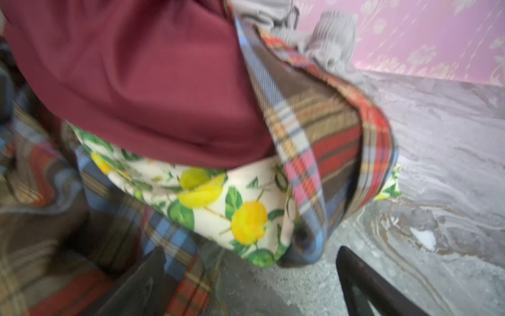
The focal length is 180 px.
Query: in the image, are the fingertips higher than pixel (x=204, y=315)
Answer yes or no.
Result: Yes.
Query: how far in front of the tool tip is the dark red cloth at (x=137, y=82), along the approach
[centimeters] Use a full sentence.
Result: The approach depth from the fingertips to the dark red cloth at (x=137, y=82) is about 4.7 centimeters.
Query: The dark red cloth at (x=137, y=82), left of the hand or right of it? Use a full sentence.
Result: Relative to the end effector, the dark red cloth at (x=137, y=82) falls on the left.
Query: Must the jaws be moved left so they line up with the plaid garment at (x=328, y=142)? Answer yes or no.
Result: No.
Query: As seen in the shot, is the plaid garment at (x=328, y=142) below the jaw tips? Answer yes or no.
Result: No.
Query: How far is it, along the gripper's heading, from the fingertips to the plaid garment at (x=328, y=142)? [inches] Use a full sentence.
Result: The remaining forward travel before the fingers are even with the plaid garment at (x=328, y=142) is 0.7 inches.
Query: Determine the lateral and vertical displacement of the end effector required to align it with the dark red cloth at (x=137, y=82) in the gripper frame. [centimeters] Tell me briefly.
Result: Move the gripper 6.3 centimeters left and 7.7 centimeters up.
